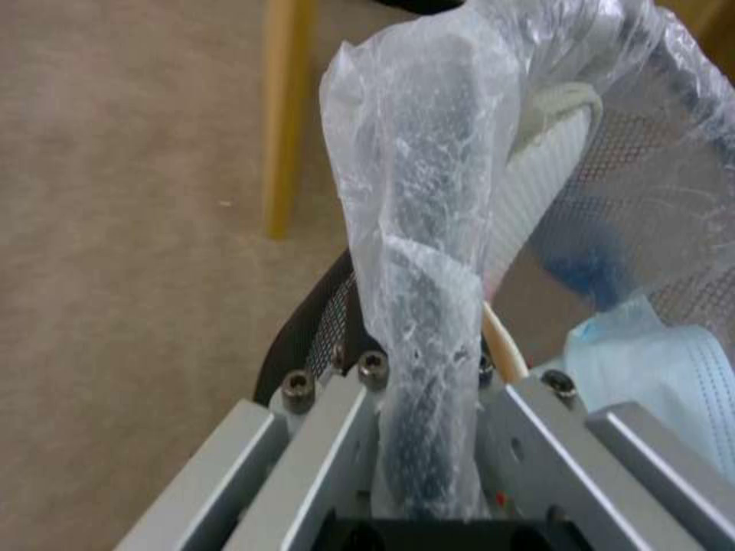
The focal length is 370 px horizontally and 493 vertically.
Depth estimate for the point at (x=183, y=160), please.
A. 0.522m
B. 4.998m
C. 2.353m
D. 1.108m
A.
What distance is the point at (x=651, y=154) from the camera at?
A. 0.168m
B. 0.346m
A.
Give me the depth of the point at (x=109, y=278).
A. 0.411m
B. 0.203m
A.
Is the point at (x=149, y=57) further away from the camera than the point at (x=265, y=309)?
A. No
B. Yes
B.
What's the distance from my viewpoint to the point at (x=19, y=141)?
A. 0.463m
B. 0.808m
A.
